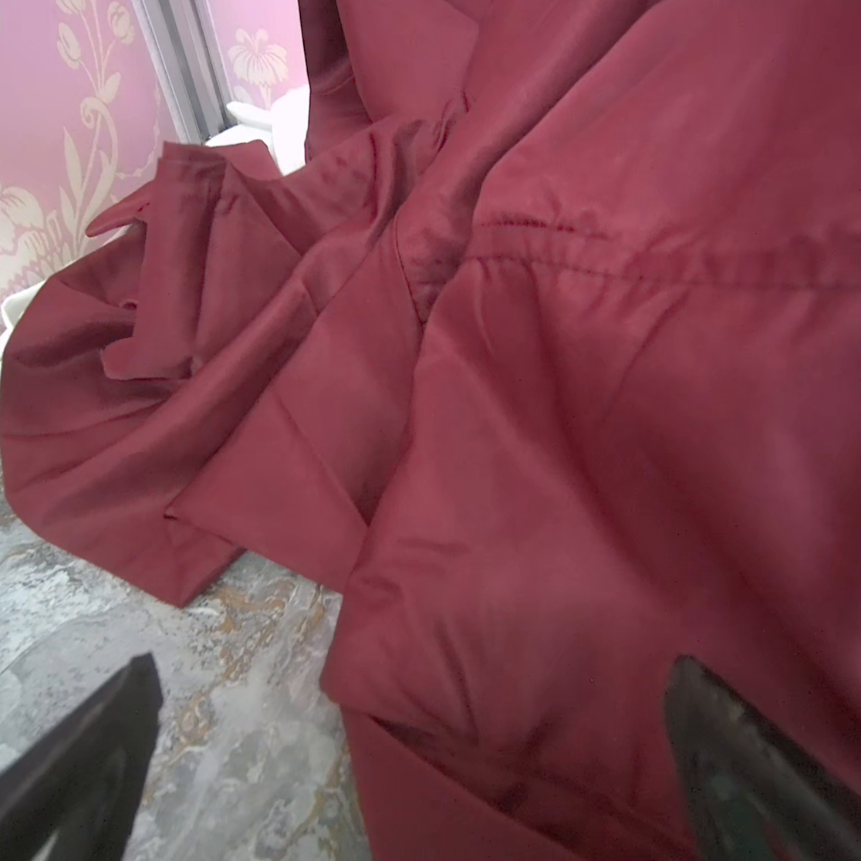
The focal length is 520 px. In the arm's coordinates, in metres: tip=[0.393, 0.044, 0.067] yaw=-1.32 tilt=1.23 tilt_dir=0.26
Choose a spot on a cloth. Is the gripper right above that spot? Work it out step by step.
Cloth: pixel (666, 351)
Going straight down, the gripper lands at: (411, 741)
Error right in the picture ≈ 0.048 m
Error up in the picture ≈ 0.039 m
Picture right, in the arm's axes = (cos(yaw), sin(yaw)) = (cos(-1.32), sin(-1.32)) = (0.248, -0.969)
Picture up, in the arm's axes = (-sin(yaw), cos(yaw)) = (0.969, 0.248)
Move = error right × picture right + error up × picture up = 0.048 × (0.248, -0.969) + 0.039 × (0.969, 0.248) = (0.050, -0.037) m
Target = tip + move = (0.393, 0.044) + (0.050, -0.037) = (0.443, 0.007) m
Length of the move = √(0.050² + (-0.037)²) = 0.062 m
Lined up (within 0.02 m)? 0.062 ≥ 0.02, so no
